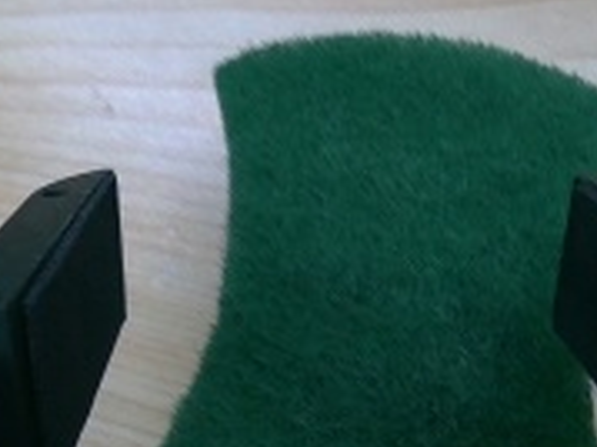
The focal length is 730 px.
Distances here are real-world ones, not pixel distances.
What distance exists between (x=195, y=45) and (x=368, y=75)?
0.04m

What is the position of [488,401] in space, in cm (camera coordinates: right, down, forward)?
(3.0, 2.8, 11.7)

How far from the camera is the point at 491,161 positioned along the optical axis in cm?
14.1

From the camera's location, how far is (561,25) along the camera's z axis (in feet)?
0.54

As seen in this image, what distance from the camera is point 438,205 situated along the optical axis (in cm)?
13.6

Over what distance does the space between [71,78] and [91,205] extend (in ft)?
0.29

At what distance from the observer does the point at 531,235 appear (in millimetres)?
133

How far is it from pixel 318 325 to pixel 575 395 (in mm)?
44

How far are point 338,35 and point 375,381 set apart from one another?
0.276ft

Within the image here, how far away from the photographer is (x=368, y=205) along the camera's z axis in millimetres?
138

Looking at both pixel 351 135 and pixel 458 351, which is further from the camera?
pixel 351 135

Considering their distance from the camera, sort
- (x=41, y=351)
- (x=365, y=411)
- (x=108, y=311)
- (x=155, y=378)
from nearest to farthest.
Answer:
(x=41, y=351) < (x=108, y=311) < (x=365, y=411) < (x=155, y=378)

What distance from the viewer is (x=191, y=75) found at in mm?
167

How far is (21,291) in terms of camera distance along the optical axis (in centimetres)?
7.0

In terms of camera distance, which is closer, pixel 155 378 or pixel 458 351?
pixel 458 351

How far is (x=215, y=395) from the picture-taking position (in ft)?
0.45

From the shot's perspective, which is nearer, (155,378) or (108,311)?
(108,311)

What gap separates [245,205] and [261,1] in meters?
0.05

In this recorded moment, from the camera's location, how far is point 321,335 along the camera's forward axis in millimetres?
129

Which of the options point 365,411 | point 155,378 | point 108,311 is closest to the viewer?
point 108,311

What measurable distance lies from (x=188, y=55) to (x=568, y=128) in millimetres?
86

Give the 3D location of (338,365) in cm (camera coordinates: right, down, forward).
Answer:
(0.7, 2.4, 12.4)

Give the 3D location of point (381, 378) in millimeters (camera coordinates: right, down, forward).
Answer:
(14, 26, 121)
